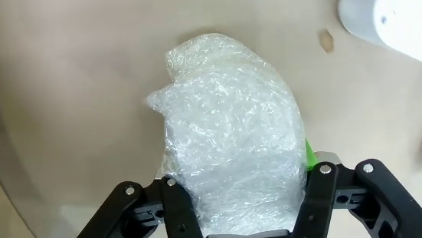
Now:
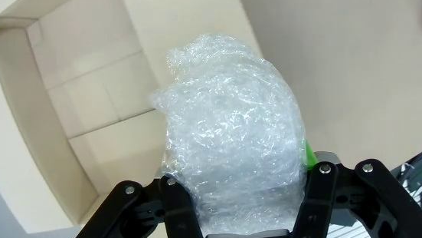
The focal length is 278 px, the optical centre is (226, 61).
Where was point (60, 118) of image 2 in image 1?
out of view
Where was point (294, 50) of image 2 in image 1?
[138, 161]
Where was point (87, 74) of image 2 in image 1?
out of view
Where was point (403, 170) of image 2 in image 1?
out of view
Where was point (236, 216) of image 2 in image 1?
moved
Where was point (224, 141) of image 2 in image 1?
moved
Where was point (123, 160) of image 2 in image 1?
out of view
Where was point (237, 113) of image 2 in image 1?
moved
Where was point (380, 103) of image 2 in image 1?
out of view
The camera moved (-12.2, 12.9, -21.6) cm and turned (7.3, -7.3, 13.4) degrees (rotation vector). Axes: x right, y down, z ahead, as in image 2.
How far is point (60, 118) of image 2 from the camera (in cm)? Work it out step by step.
Same point in image 1: out of view, so can't triangulate
Estimated depth ≈ 43.2 cm
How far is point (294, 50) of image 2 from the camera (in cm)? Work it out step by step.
Same point in image 1: (138, 161)
Lens distortion: too large to triangulate
Estimated depth ≈ 40.6 cm
